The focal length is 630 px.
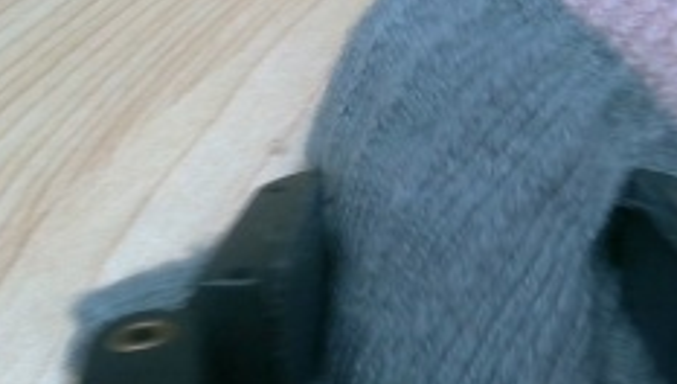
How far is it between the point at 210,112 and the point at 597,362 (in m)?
0.093

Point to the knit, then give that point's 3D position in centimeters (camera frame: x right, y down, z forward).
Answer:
(475,178), at (1.9, -0.2, 8.5)

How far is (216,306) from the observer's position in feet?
0.232

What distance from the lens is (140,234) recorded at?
0.122 m

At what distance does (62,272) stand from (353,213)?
60 millimetres

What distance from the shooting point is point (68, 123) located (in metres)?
0.139

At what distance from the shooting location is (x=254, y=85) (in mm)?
141

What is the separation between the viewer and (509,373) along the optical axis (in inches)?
3.01

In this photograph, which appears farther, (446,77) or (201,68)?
(201,68)

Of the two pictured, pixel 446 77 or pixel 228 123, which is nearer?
pixel 446 77

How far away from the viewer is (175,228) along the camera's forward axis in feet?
0.401

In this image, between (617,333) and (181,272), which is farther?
(181,272)

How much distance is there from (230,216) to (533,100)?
61 millimetres

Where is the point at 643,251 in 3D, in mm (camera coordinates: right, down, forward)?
(40, 8, 78)

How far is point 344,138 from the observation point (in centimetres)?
9.5

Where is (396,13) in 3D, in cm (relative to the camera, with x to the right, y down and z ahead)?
(0.9, -2.7, 9.8)

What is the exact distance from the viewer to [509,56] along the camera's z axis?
0.091m

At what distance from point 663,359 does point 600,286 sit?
0.042ft
